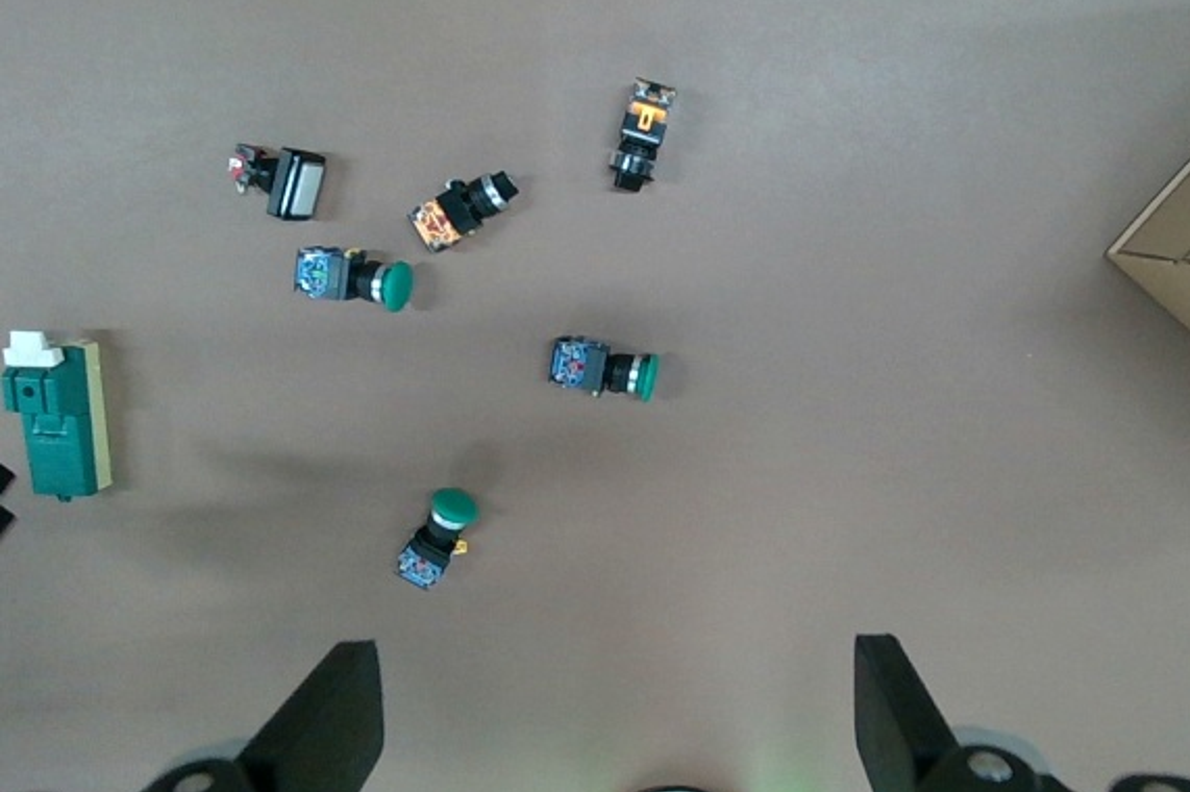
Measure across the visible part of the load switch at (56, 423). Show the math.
Actual span ≈ 12.9 cm
Opposite edges: (46, 336), (65, 498)
Span in the image = √((65 − 46)² + (498 − 336)²) = 163 px
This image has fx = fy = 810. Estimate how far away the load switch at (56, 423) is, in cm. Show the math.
Distance = focal length × actual span ÷ span in the image = 810 × 12.9 ÷ 163 = 64.1 cm
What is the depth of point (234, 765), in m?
0.107
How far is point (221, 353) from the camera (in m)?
0.636
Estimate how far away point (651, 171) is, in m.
0.600
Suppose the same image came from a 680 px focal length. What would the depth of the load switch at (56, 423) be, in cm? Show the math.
Distance = focal length × actual span ÷ span in the image = 680 × 12.9 ÷ 163 = 53.8 cm
